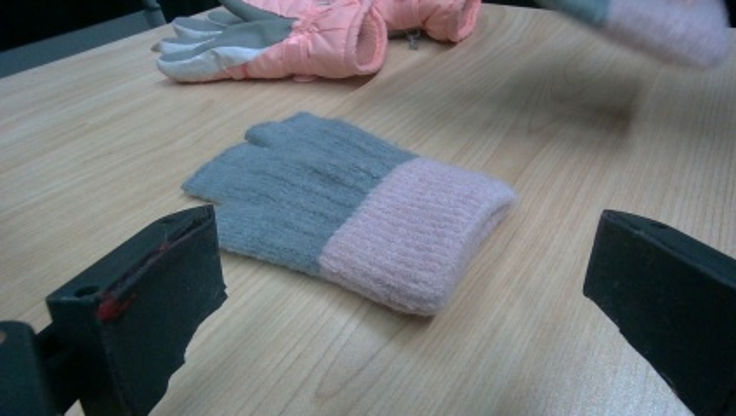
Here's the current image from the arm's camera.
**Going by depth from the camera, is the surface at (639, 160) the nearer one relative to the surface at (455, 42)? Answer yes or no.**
Yes

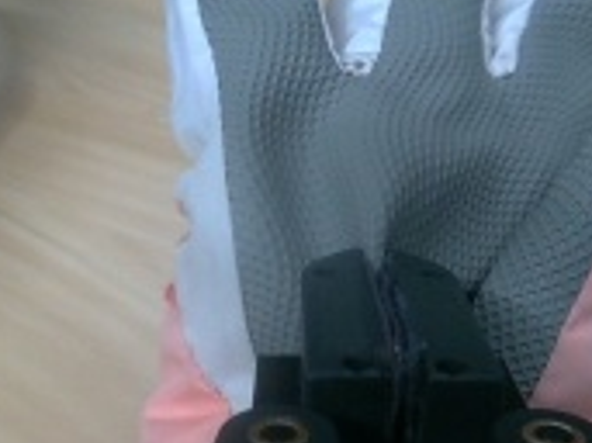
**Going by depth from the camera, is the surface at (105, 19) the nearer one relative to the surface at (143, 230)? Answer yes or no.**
No

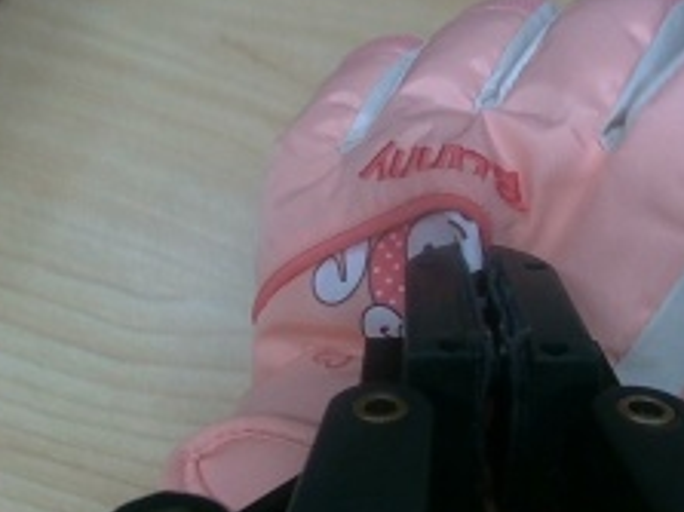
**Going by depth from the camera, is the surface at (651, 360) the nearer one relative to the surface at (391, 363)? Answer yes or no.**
No

